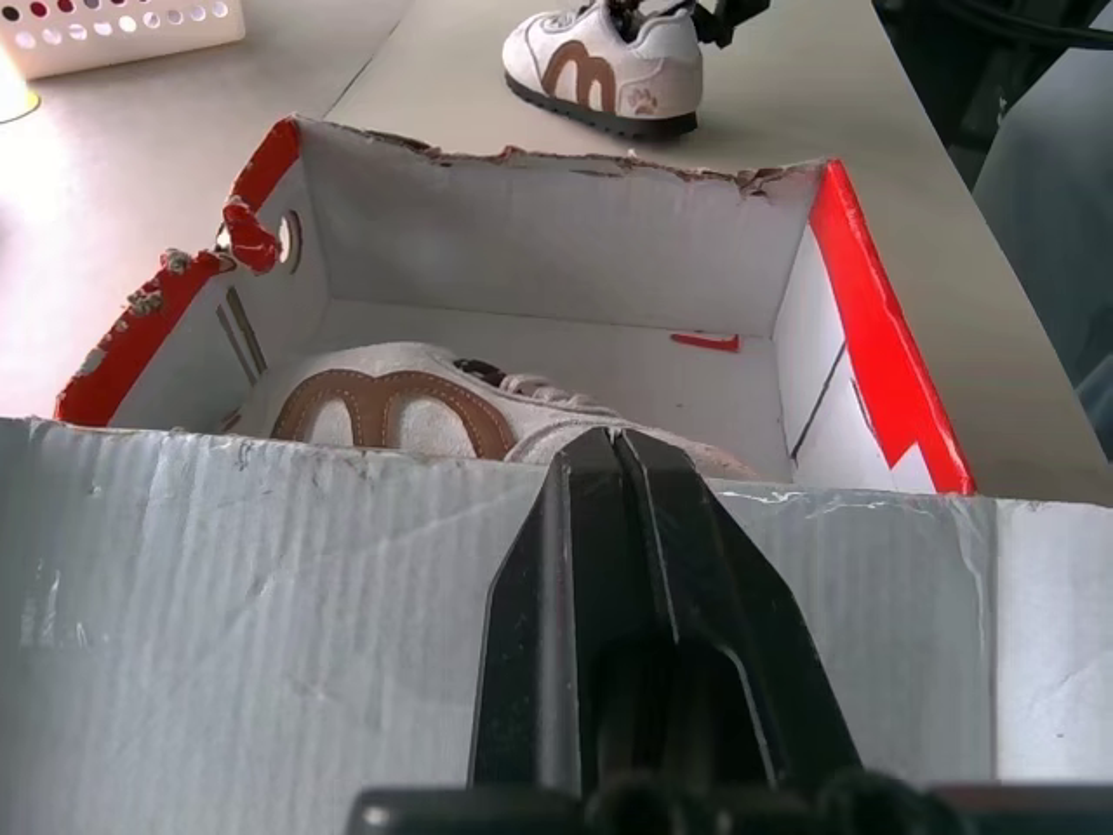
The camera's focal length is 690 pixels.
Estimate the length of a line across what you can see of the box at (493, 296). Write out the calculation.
Actual size ≈ 16.9 cm
Endpoints: (164, 269), (907, 331)
Size in the image = √((907 − 164)² + (331 − 269)²) = 746 px
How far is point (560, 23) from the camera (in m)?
0.357
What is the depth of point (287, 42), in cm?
43.6
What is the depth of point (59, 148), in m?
0.345
